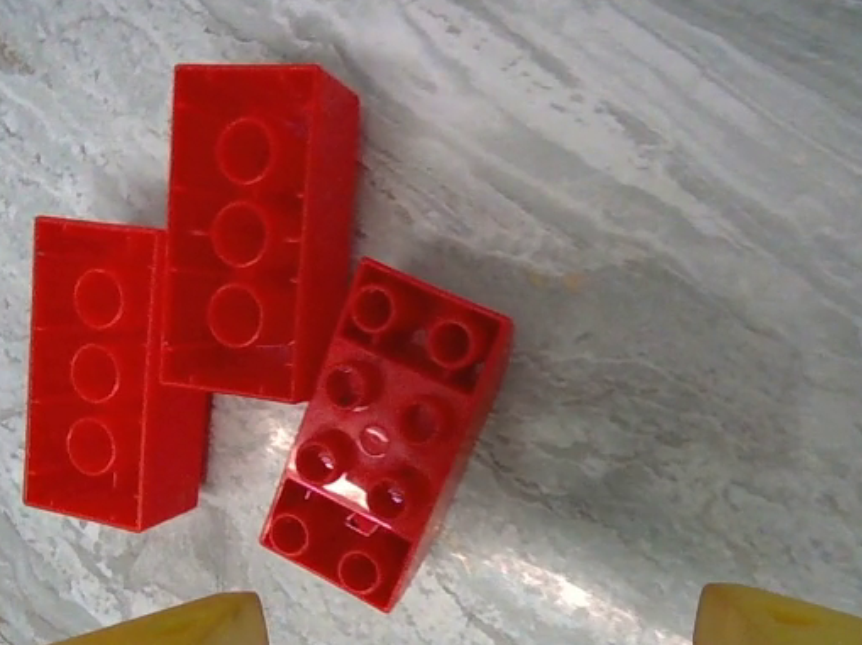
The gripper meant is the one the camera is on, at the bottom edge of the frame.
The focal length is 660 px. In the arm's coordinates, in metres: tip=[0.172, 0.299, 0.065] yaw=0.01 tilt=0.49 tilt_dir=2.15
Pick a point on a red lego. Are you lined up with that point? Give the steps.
Red lego: at (417, 358)
Spot straight below the gripper: (543, 529)
Offset right in the picture ≈ -0.021 m
Offset up in the picture ≈ 0.037 m
Picture right, in the arm's axes = (cos(yaw), sin(yaw)) = (cos(0.01), sin(0.01)) = (1.000, 0.010)
Picture up, in the arm's axes = (-sin(yaw), cos(yaw)) = (-0.010, 1.000)
Move = offset right × picture right + offset up × picture up = -0.021 × (1.000, 0.010) + 0.037 × (-0.010, 1.000) = (-0.021, 0.037) m
New position = tip + move = (0.172, 0.299) + (-0.021, 0.037) = (0.151, 0.336) m
Distance to move = √((-0.021)² + 0.037²) = 0.043 m
Lined up (within 0.02 m)? 0.043 ≥ 0.02, so no
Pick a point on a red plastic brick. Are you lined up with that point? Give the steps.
Red plastic brick: at (263, 134)
Spot straight below the gripper: (543, 529)
Offset right in the picture ≈ -0.050 m
Offset up in the picture ≈ 0.081 m
Picture right, in the arm's axes = (cos(yaw), sin(yaw)) = (cos(0.01), sin(0.01)) = (1.000, 0.010)
Picture up, in the arm's axes = (-sin(yaw), cos(yaw)) = (-0.010, 1.000)
Move = offset right × picture right + offset up × picture up = -0.050 × (1.000, 0.010) + 0.081 × (-0.010, 1.000) = (-0.051, 0.081) m
New position = tip + move = (0.172, 0.299) + (-0.051, 0.081) = (0.121, 0.380) m
Distance to move = √((-0.051)² + 0.081²) = 0.096 m
Lined up (within 0.02 m)? 0.096 ≥ 0.02, so no
